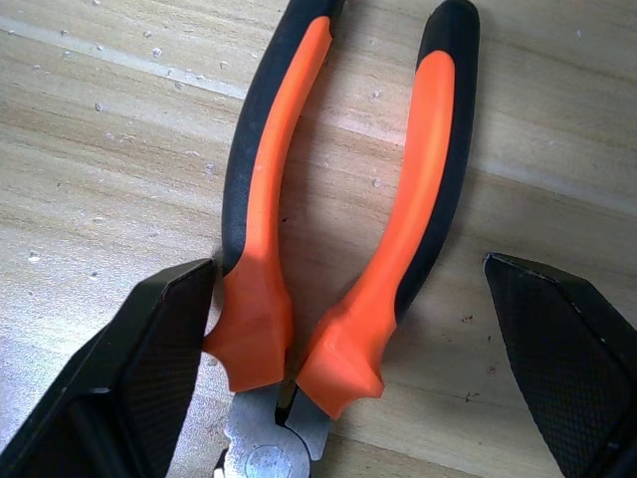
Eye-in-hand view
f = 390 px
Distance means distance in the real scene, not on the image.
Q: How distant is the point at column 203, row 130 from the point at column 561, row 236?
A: Around 10.2 cm, point to point.
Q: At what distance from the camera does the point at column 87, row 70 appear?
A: It's roughly 10.6 cm from the lens.
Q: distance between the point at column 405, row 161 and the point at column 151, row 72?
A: I'd say 7.3 cm.
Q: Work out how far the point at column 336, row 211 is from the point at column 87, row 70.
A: Just about 7.8 cm.
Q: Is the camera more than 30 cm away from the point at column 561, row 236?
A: No.
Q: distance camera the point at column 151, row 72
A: The point at column 151, row 72 sits about 10.7 cm away.
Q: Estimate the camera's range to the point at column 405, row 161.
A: Approximately 9.7 cm.
